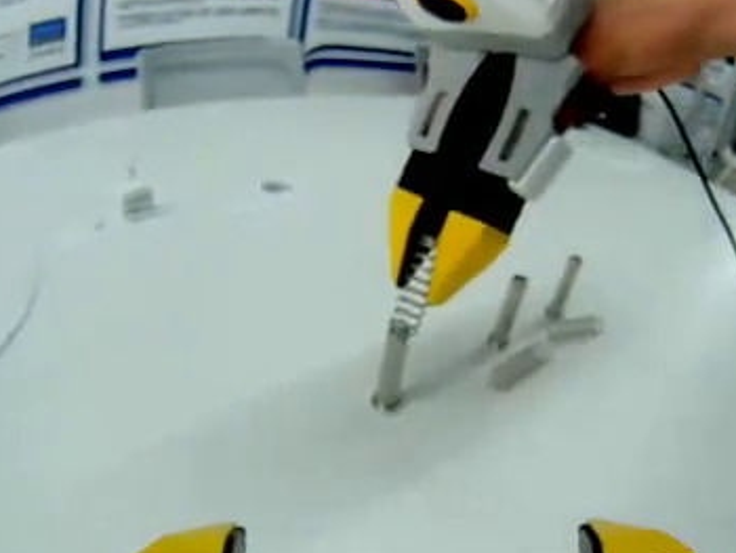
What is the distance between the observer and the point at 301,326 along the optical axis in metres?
0.307

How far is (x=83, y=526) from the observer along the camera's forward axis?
0.159m

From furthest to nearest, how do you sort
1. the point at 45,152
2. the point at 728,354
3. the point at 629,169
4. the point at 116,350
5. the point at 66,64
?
the point at 66,64, the point at 629,169, the point at 45,152, the point at 728,354, the point at 116,350

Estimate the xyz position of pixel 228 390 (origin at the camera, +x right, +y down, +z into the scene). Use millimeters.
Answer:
(-84, 66, 250)

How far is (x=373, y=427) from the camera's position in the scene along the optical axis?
9.41 inches

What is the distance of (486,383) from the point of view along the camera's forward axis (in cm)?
27.9

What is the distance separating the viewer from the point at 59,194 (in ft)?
1.514

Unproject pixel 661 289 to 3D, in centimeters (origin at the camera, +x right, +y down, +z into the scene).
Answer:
(33.5, 0.7, 43.4)

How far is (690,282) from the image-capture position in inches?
18.36

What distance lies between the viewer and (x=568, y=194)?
2.178ft

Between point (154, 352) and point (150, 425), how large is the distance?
61 mm

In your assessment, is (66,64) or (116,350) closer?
(116,350)

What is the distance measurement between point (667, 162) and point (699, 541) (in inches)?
60.05

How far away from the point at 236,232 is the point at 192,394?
8.01 inches

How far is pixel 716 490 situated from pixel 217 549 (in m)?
0.302

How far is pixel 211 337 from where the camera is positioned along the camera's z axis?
0.286 metres

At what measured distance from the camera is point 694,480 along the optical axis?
0.212 m

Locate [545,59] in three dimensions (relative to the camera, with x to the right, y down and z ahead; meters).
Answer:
(0.074, -0.096, 0.166)

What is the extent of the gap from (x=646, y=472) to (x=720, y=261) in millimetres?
548

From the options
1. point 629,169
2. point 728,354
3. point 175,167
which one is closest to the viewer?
point 728,354

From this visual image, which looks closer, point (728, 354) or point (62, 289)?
point (62, 289)

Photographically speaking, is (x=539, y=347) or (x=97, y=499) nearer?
(x=97, y=499)

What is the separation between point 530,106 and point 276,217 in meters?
0.320
